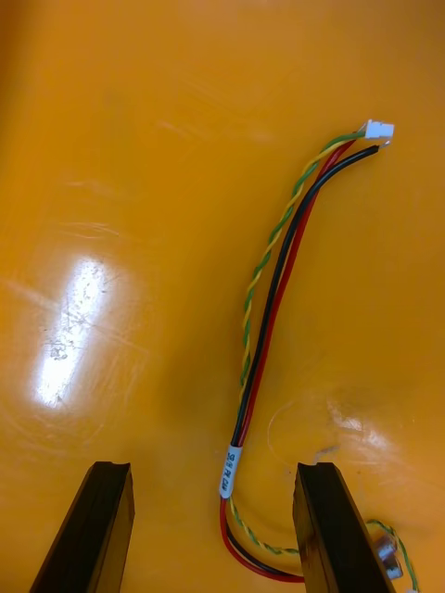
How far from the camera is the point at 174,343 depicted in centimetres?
11.4

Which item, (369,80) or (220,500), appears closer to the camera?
(369,80)

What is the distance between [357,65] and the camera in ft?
0.28

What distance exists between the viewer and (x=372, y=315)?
0.356 feet

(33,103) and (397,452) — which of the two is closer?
(33,103)

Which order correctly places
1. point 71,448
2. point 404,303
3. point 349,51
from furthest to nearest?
point 71,448 > point 404,303 > point 349,51

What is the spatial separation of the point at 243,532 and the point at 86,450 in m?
0.07

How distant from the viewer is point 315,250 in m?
0.10

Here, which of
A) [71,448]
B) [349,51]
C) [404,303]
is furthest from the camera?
[71,448]

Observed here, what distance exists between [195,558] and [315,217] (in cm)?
14.2

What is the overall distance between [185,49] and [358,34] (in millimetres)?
41

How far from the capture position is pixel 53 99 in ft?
0.30

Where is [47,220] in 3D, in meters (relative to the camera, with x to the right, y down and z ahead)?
(-0.047, -0.022, 0.103)

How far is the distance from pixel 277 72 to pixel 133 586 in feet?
0.65

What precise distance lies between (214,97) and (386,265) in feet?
0.21

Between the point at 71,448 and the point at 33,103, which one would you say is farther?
the point at 71,448

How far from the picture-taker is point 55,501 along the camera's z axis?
0.459 feet

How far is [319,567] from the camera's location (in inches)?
3.10

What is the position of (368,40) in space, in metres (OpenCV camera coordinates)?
(0.036, -0.060, 0.085)

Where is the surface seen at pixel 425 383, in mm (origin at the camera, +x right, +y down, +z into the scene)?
(67, 28, 115)

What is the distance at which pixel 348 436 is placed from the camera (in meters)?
0.12

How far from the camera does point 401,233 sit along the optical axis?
0.328 ft

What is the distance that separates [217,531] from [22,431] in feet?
0.27
